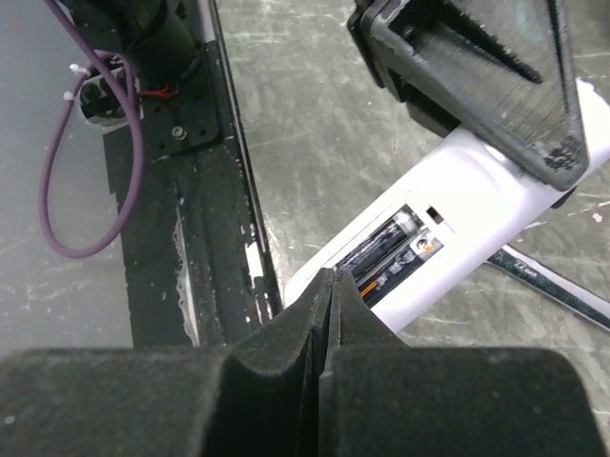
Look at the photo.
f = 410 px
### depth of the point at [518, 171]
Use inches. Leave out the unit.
5.3

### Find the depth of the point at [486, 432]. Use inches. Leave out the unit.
1.1

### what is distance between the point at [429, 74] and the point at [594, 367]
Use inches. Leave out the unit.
10.1

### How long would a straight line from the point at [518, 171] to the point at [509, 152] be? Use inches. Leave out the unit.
0.4

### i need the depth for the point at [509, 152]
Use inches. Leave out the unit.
5.1

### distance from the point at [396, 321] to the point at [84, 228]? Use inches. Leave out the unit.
13.5

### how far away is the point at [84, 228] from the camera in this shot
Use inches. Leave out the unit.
15.5

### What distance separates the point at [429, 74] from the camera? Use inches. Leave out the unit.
5.2

